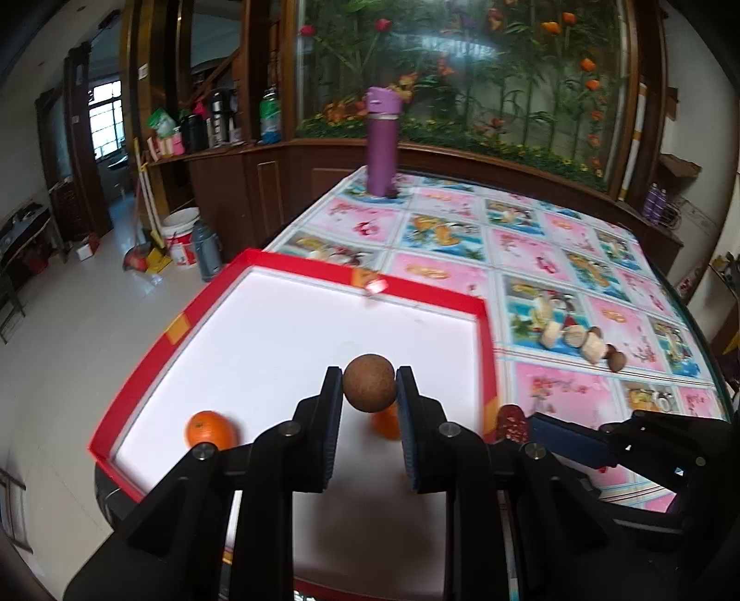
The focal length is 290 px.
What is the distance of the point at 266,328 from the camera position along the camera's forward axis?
0.245 m

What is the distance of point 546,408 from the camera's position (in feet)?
0.647

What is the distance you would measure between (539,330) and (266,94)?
59.38 inches

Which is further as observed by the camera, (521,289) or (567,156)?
(567,156)

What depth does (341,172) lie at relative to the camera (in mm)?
1300

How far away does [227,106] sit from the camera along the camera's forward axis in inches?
49.44

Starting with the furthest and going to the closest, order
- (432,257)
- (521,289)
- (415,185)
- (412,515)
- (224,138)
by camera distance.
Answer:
(224,138), (415,185), (432,257), (521,289), (412,515)

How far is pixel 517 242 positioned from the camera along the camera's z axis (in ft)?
1.380

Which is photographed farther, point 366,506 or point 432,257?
point 432,257

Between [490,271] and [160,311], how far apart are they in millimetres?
1632

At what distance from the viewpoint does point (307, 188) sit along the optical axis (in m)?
1.402

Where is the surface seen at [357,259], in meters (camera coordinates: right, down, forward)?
(-0.012, -0.058, 0.359)

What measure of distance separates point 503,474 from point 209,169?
5.487 feet

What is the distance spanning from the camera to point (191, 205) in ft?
5.528

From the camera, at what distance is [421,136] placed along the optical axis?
1.185 m

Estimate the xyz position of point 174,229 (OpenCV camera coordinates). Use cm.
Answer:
(-120.3, -46.8, 143.7)

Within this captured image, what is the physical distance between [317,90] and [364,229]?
123.1 centimetres

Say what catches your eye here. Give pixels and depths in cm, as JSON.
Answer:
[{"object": "red-rimmed tray", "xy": [139, 375], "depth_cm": 16.3}, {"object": "purple bottle", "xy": [383, 144], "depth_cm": 47.4}, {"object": "round brown fruit", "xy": [369, 383], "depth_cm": 10.8}]
